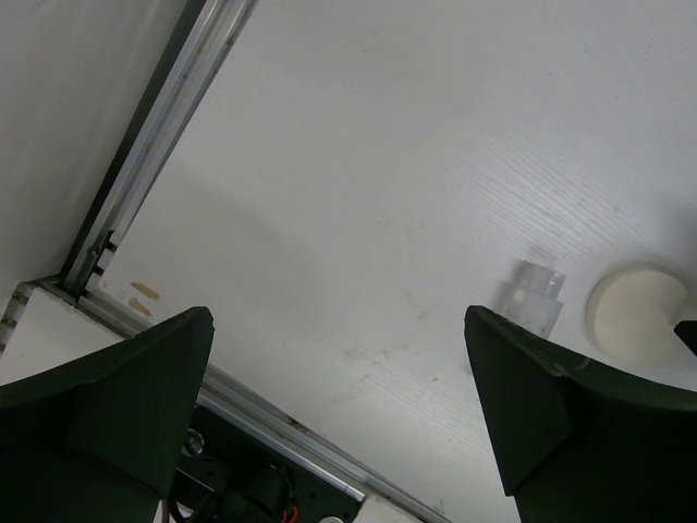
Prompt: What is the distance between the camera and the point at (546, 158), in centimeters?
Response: Estimated at 37.6 centimeters.

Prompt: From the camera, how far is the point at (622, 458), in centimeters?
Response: 6.3 centimeters from the camera.

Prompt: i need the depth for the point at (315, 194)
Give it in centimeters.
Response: Somewhere near 39.5 centimeters.

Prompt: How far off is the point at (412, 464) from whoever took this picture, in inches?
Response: About 16.8 inches from the camera.

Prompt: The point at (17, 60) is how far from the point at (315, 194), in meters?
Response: Roughly 0.239 meters in a straight line.

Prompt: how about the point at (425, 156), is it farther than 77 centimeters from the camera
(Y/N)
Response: N

